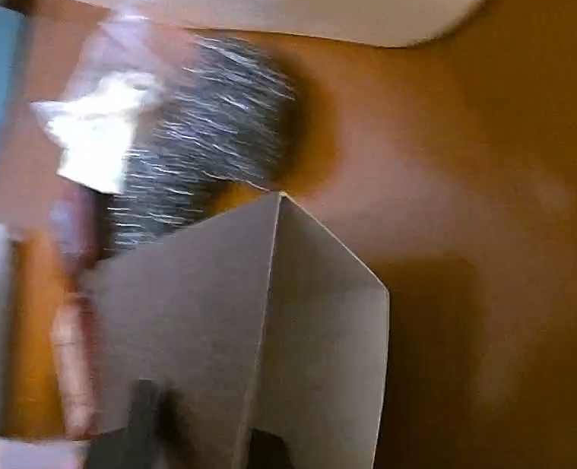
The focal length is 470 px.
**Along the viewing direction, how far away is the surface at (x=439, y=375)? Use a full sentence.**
From the lens, the surface at (x=439, y=375) is about 11.5 centimeters away.

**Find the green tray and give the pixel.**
No green tray in view, so I can't say.

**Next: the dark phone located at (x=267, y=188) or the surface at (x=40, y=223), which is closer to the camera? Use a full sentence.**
I can't see the dark phone here.

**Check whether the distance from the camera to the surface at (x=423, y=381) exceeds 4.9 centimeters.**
yes

